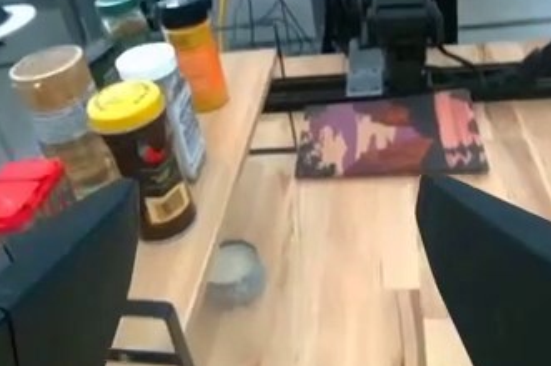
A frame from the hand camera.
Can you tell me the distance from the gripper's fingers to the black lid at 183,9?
0.392 m
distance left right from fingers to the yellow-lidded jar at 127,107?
0.079 m to the left
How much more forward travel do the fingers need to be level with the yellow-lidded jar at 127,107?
0.217 m
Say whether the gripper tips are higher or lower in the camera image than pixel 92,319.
higher
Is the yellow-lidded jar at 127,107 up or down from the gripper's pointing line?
down
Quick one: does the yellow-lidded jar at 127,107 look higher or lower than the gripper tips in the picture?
higher
